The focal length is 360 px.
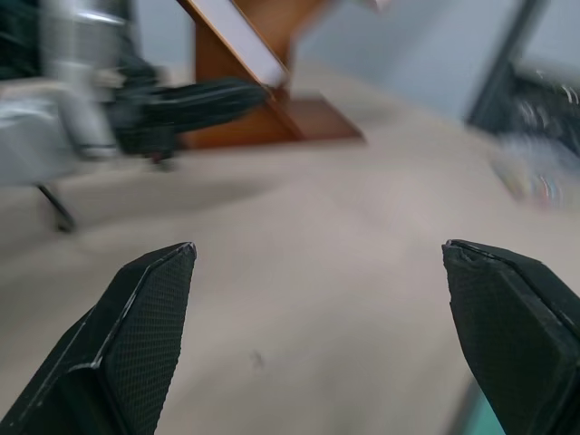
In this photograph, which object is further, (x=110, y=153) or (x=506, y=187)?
(x=506, y=187)

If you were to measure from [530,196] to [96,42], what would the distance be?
54.6cm

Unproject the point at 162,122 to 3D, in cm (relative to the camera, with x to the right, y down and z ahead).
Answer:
(-8.9, -6.9, 26.2)

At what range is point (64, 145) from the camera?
0.249m

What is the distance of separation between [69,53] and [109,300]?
22.3 cm

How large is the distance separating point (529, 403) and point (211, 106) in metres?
0.252

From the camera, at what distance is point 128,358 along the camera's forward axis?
6.3 centimetres

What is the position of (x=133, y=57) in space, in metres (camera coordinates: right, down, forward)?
(-0.113, -0.120, 0.268)

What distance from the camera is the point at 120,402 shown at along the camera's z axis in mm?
60

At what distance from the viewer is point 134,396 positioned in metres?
0.065

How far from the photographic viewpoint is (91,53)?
23.0cm

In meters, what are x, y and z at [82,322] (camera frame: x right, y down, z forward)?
(-0.037, 0.019, 0.064)

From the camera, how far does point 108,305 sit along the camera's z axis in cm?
6.7

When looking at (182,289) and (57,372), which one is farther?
(182,289)

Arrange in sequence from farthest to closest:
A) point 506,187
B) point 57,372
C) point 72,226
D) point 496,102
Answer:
point 496,102
point 506,187
point 72,226
point 57,372

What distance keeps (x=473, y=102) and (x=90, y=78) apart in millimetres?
885

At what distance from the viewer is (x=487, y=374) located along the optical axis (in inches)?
3.06

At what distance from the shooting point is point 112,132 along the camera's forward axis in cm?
25.7

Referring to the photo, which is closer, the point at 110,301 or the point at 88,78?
the point at 110,301

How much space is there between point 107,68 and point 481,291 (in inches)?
10.28

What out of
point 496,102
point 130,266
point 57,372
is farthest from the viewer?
point 496,102

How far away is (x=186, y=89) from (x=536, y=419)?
0.886ft

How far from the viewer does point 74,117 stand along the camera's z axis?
0.242m
